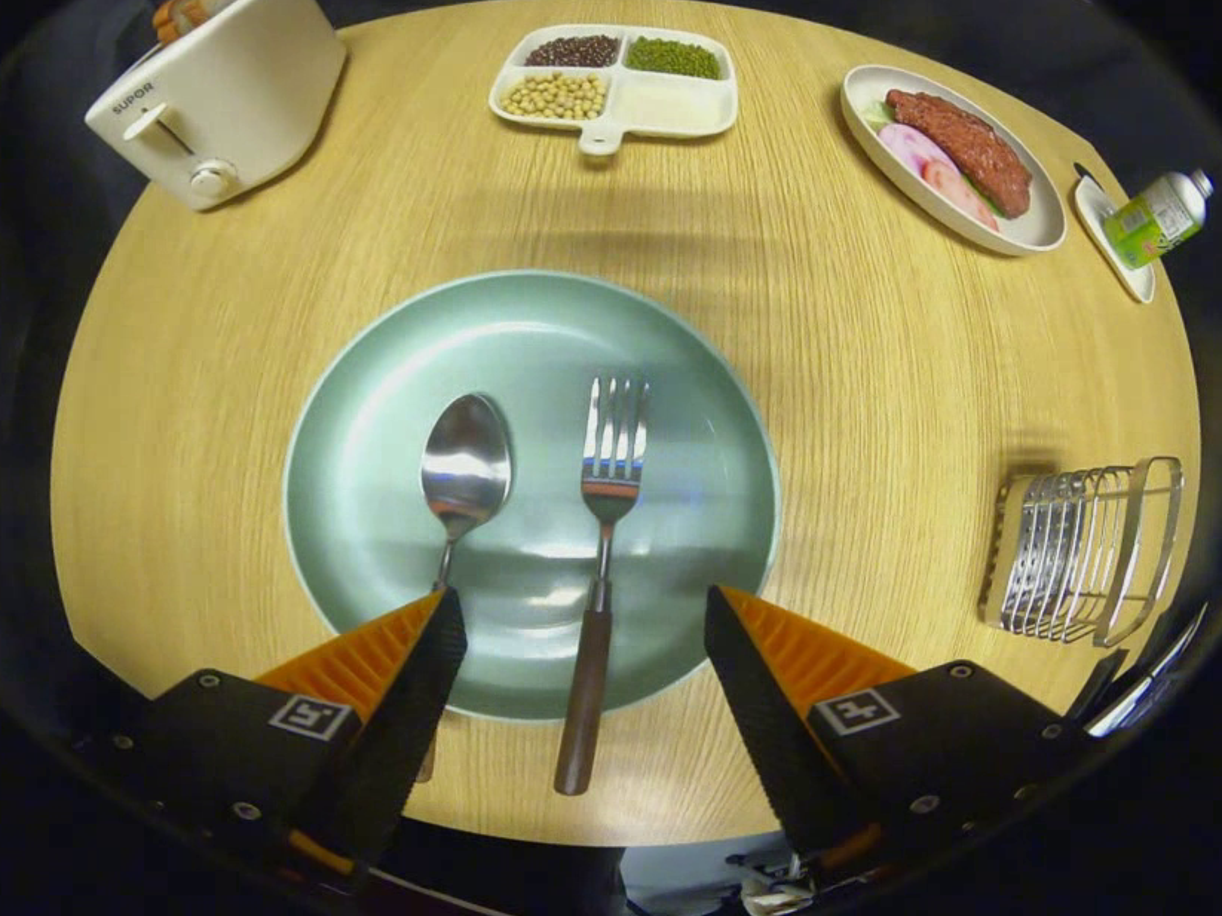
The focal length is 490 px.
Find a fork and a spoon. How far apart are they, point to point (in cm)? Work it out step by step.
Fork: at (603, 504), depth: about 19.6 cm
Spoon: at (465, 468), depth: about 19.8 cm
Difference in the image plane: about 6.0 cm
Depth difference = 19.8 - 19.6 = 0.2 cm
Distance = sqrt(difference in the image plane^2 + depth difference^2) = sqrt(6.0^2 + 0.2^2) = 6.0 cm
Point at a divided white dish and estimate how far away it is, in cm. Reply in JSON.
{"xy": [615, 88], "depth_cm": 24.8}
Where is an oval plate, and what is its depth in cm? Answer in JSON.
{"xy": [955, 156], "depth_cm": 22.4}
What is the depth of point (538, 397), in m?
0.21
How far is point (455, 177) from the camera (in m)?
0.25
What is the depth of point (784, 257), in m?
0.23
